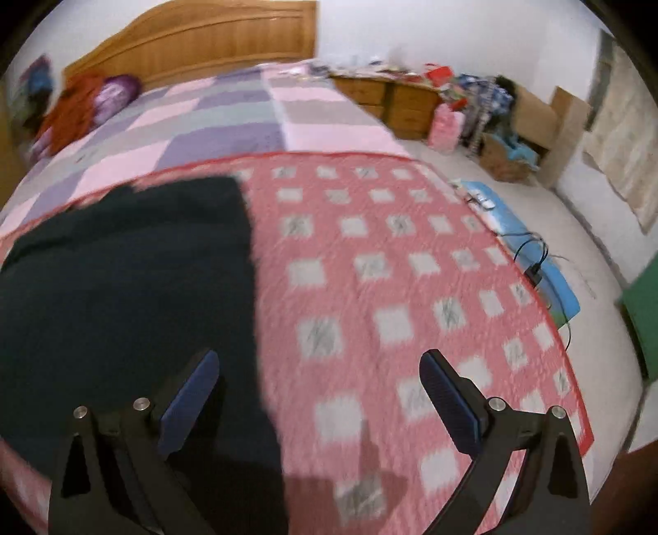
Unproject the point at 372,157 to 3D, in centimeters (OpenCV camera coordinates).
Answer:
(10.6, -25.8, 49.7)

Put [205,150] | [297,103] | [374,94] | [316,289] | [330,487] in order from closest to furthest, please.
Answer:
[330,487], [316,289], [205,150], [297,103], [374,94]

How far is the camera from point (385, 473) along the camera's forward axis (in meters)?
0.17

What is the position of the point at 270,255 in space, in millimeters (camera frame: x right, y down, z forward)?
(-64, -25, 296)

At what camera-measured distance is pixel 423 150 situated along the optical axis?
1.66m

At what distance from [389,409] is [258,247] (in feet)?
0.76

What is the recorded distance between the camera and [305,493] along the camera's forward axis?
0.491ft

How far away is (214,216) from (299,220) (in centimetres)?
11.8

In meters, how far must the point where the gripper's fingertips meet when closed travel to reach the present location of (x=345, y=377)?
0.11

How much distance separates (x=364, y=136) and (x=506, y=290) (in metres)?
0.51

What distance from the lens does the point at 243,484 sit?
137 millimetres

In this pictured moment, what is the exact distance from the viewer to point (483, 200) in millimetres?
670

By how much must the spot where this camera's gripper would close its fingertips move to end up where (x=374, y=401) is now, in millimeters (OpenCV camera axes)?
(45, 77, 77)

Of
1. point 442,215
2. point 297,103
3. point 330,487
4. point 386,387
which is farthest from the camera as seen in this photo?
point 297,103

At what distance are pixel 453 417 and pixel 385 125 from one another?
195.1cm

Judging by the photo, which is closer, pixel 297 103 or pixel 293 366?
pixel 293 366

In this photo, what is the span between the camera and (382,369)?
8.89 inches

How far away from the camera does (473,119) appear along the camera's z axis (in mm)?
1590

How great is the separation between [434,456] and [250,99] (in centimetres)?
109.4

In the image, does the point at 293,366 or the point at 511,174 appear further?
the point at 511,174

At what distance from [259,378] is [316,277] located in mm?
127

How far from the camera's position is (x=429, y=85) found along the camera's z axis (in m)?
1.39

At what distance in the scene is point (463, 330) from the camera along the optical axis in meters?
0.26

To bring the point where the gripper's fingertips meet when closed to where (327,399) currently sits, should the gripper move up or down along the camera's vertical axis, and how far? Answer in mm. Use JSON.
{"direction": "down", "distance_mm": 72}

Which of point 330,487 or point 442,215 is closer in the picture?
point 330,487

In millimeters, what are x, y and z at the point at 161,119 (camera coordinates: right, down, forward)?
(-612, -593, 664)

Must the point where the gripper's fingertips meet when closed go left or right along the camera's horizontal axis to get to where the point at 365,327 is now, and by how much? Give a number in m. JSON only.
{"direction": "right", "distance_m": 0.041}
